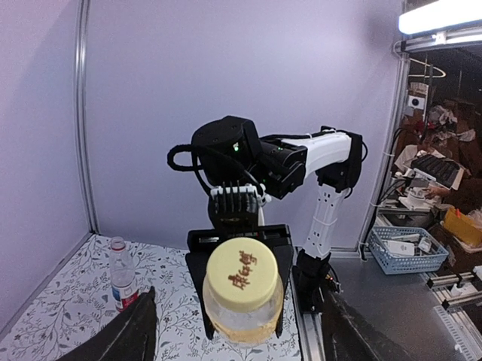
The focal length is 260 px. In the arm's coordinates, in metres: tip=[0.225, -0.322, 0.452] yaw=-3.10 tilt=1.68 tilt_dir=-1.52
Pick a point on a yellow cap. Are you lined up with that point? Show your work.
Yellow cap: at (242, 272)
Spot straight below the gripper: (239, 307)
Offset right in the image ≈ 0.000 m
Offset up in the image ≈ 0.010 m
Image right, in the arm's axes = (cos(yaw), sin(yaw)) = (cos(-3.10), sin(-3.10)) = (-0.999, -0.042)
Image up, in the arm's axes = (-sin(yaw), cos(yaw)) = (0.042, -0.999)
Move = offset right × image right + offset up × image up = 0.000 × (-0.999, -0.042) + 0.010 × (0.042, -0.999) = (0.000, -0.010) m
New position = tip + move = (0.225, -0.322) + (0.000, -0.010) = (0.225, -0.332) m
Distance to move = √(0.000² + (-0.010)²) = 0.010 m
Lined up (within 0.02 m)? 0.010 < 0.02, so yes
